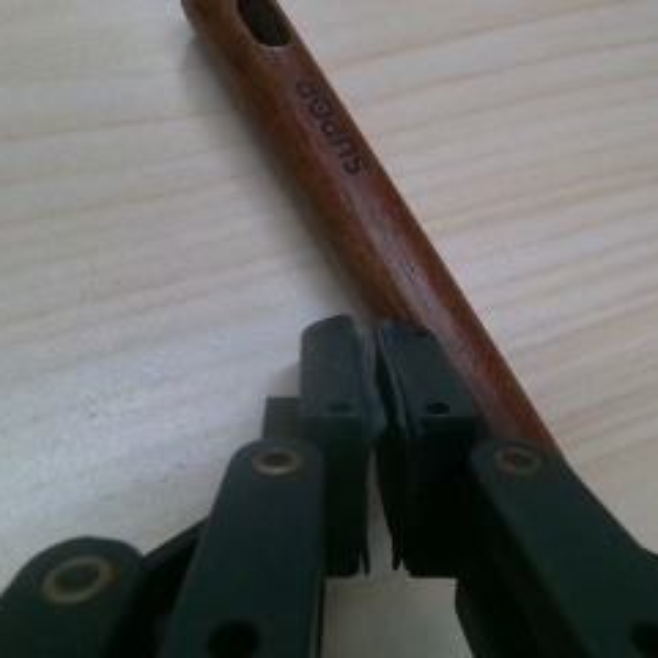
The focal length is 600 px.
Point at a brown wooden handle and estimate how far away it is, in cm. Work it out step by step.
Location: (374, 237)
Edge pixels: (330, 248), (405, 201)
Span in the image = √((405 - 330)² + (248 - 201)²) = 89 px
Actual span ≈ 1.4 cm
Distance = focal length × actual span / span in the image = 600 × 1.4 / 89 = 9.4 cm
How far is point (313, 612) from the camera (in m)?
0.050
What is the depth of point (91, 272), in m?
0.112
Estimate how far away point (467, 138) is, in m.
0.137
